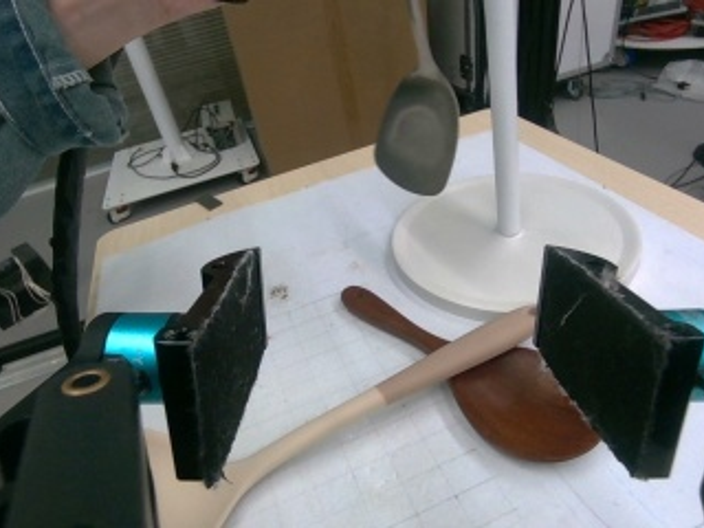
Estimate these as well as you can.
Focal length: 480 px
**Question:** Given the point at <606, 210> and the beige spoon at <436, 368>, return the one closer to the camera.
**Answer:** The beige spoon at <436, 368>

**Question:** What's the depth of the dark wooden spoon at <524, 414> in this frame? Roughly is fine. Don't use digits.
**Answer:** Twenty-eight centimetres

**Question:** I'd like to know how much farther the point at <531, 34> is than the point at <388, 258> from where the camera is. Roughly is fine. Don't use digits.
**Answer:** Eighty-five centimetres

**Question:** What's the range from the camera to the point at <614, 240>? Roughly is fine. Don't use digits.
**Answer:** Thirty-nine centimetres

**Question:** How far is the dark wooden spoon at <524, 414> from the beige spoon at <436, 368>? Roughly is fine. Don't use digits.
**Answer:** Six centimetres

**Question:** Measure the point at <606, 210> to the point at <357, 434>, straight line. Roughly is fine. Don't use digits.
**Answer:** Thirty centimetres

**Question:** At what distance from the camera does the point at <581, 306> appear? Roughly is fine. Don't use digits.
**Answer:** Eight centimetres

